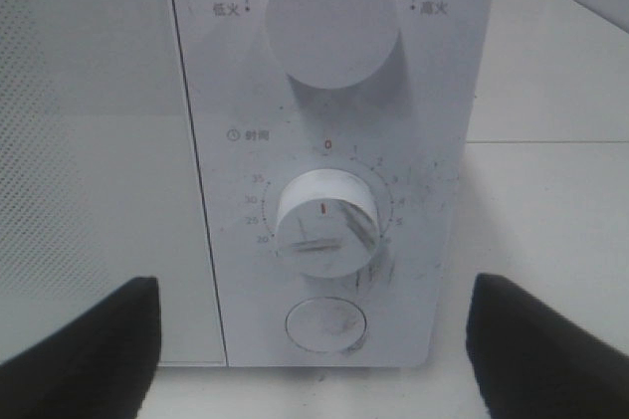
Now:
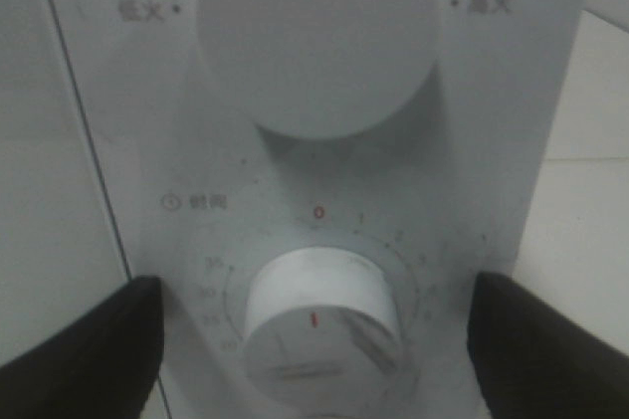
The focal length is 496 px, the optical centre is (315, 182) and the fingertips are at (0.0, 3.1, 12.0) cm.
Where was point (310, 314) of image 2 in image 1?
[321, 204]
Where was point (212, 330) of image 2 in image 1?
[252, 228]
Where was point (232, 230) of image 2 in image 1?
[271, 155]
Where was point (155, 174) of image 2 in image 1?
[225, 115]
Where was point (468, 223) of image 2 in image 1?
[425, 154]
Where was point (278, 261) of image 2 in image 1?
[300, 177]
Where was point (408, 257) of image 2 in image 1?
[386, 177]
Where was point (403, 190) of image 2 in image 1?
[383, 130]
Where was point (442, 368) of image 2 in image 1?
[409, 262]
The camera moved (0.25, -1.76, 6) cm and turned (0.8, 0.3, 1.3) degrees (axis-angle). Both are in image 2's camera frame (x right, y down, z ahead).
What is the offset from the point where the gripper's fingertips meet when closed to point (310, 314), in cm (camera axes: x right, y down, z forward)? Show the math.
Same point in image 1: (321, 204)
Lens distortion: small
Without the rotation = (321, 204) rotated by (-0.8, -0.3, -1.3) degrees = (319, 211)
Parallax in y = 211 - 314 = -103 px
Pixels from centre = 211 - 182 = 29 px
Depth = (focal length · move down - pixels from centre · move ahead) / parallax = (496 · (-1.76) - 29 · 6) / (-103) = (-872.96 - 174) / (-103) = -1046.96 / (-103) = 10.2 cm
Right of the camera = (x - centre x) · depth / focal length = (310 - 315) · 10.2 / 496 = -0.1 cm
Down from the camera = (y - centre y) · depth / focal length = (314 - 182) · 10.2 / 496 = 2.7 cm
Offset = (right, down, depth) - fingertips = (-0.1, 2.7, 10.2) - (0.0, 3.1, 12.0) = (-0.1, -0.4, -1.8) cm
Is that point where the fingertips would close? maybe
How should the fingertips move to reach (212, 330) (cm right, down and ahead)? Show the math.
Same point in image 1: (252, 228)
Lens distortion: small
Without the rotation = (252, 228) rotated by (-0.8, -0.3, -1.3) degrees = (250, 236)
Parallax in y = 236 - 330 = -94 px
Pixels from centre = 236 - 182 = 54 px
Depth = (focal length · move down - pixels from centre · move ahead) / parallax = (496 · (-1.76) - 54 · 6) / (-94) = (-872.96 - 324) / (-94) = -1196.96 / (-94) = 12.7 cm
Right of the camera = (x - centre x) · depth / focal length = (212 - 315) · 12.7 / 496 = -2.6 cm
Down from the camera = (y - centre y) · depth / focal length = (330 - 182) · 12.7 / 496 = 3.8 cm
Offset = (right, down, depth) - fingertips = (-2.6, 3.8, 12.7) - (0.0, 3.1, 12.0) = (-2.6, 0.7, 0.7) cm
Is that point where the fingertips would close? maybe
